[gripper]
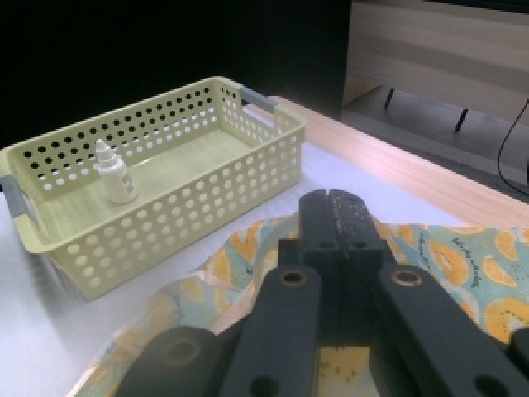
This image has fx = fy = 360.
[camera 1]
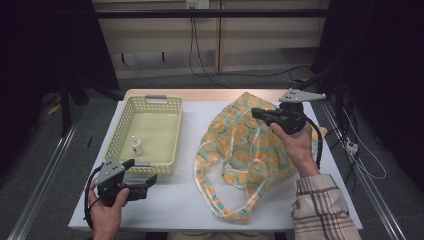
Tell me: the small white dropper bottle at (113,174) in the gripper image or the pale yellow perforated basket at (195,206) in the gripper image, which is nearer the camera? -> The pale yellow perforated basket.
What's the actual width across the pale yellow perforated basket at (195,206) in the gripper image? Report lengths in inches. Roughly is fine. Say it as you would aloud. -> Eleven inches.
